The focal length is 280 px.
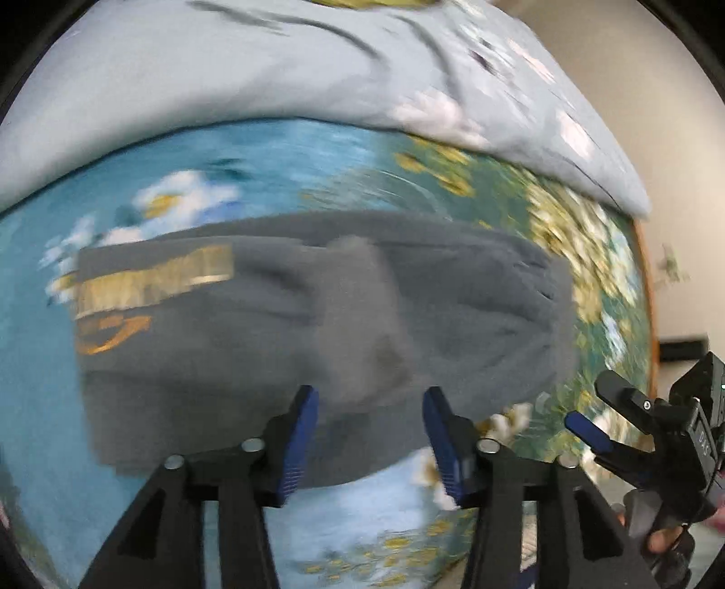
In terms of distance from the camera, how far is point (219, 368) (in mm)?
157

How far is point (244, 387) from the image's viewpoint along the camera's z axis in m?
0.162

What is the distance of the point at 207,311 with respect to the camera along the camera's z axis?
0.527 ft

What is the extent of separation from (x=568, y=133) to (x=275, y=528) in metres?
0.692

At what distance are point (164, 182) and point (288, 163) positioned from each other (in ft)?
0.398

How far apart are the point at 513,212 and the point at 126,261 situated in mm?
417

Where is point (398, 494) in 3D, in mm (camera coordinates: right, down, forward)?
(35, 185, 240)

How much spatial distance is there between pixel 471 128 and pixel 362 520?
1.464 feet

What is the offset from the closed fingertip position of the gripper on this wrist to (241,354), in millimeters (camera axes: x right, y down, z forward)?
(-77, -8, 33)

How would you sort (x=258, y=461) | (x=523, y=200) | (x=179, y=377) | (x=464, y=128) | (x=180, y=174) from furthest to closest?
(x=523, y=200) → (x=464, y=128) → (x=180, y=174) → (x=179, y=377) → (x=258, y=461)

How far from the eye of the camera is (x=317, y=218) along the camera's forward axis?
0.632 feet

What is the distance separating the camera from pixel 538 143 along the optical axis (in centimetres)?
28.7

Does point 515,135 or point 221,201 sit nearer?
point 221,201

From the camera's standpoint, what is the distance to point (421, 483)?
248 millimetres

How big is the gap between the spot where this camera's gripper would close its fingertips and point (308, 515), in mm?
184

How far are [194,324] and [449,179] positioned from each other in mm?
286

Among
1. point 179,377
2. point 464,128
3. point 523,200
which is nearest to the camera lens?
point 179,377

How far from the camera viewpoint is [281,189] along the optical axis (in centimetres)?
22.5

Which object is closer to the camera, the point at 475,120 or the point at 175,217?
the point at 175,217

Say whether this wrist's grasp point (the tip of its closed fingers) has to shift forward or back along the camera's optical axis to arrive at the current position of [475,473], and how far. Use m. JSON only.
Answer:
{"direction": "back", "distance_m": 0.061}

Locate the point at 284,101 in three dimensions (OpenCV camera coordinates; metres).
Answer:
(-0.072, -0.193, 0.192)

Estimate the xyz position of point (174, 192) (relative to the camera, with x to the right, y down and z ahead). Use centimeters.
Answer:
(-16.9, -10.8, 18.8)

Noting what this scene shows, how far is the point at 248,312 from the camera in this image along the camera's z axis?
16.9 cm

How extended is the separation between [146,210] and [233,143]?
102 mm

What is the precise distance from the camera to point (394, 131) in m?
0.246

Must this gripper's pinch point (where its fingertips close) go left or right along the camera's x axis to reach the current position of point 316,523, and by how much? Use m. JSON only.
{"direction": "left", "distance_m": 0.046}
